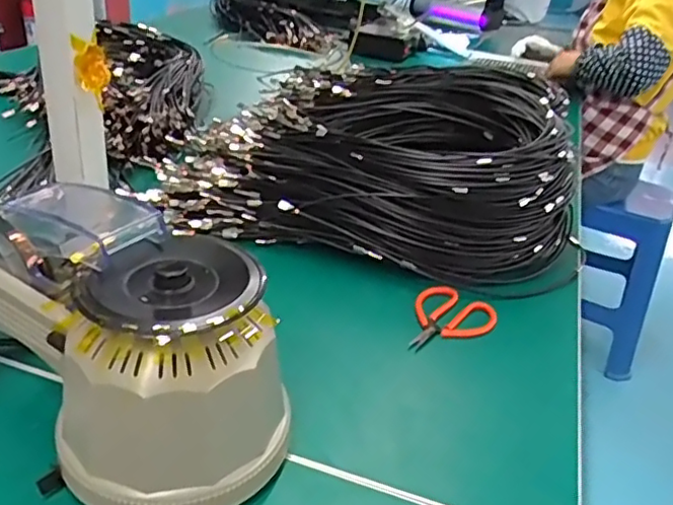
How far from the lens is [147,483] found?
1.351 ft

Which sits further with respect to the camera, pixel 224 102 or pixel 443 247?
pixel 224 102

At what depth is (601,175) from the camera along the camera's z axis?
1611mm

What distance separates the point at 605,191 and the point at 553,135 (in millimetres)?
1019

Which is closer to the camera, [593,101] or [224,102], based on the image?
[224,102]

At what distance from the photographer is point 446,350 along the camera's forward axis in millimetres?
602

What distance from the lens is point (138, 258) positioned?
42.6cm

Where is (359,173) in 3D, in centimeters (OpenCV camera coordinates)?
(2.6, -9.1, 72.0)

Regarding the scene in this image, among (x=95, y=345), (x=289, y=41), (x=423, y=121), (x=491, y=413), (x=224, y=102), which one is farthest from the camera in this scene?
(x=289, y=41)

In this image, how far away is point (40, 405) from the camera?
1.605 ft

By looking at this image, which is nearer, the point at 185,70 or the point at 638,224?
the point at 185,70

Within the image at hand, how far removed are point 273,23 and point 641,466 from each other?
1642 mm

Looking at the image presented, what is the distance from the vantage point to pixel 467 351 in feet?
1.980

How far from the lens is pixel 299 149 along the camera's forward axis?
0.765 m

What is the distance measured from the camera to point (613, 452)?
5.963 feet

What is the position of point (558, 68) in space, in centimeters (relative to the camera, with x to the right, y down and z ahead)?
(59.3, -49.1, 165.6)

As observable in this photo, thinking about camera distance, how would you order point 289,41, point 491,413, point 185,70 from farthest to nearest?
point 289,41, point 185,70, point 491,413

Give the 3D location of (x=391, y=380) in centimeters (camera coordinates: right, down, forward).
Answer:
(5.0, 11.6, 56.2)

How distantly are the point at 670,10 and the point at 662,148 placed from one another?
0.536 meters

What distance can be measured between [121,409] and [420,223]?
1.260ft

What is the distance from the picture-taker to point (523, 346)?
0.619 m

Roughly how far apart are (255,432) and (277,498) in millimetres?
49

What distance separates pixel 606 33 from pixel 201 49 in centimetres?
101.2
